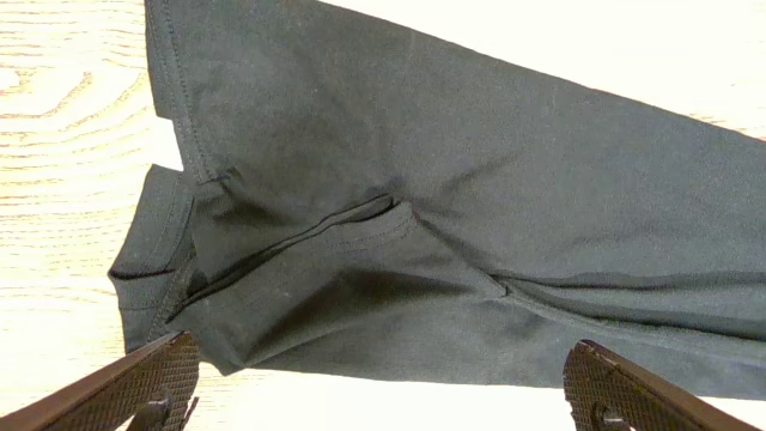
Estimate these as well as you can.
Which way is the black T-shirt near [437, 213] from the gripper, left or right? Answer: Right
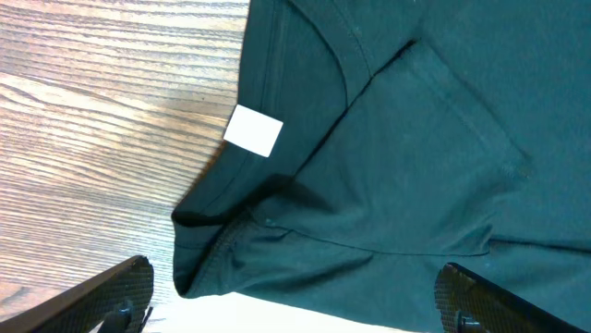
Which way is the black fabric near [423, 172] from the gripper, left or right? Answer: Right
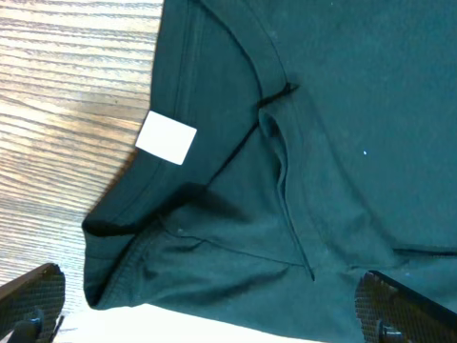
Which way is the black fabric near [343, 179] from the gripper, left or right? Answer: Right
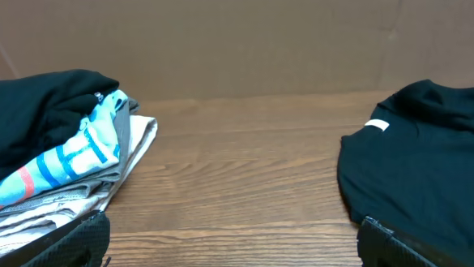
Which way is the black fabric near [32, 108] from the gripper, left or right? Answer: Left
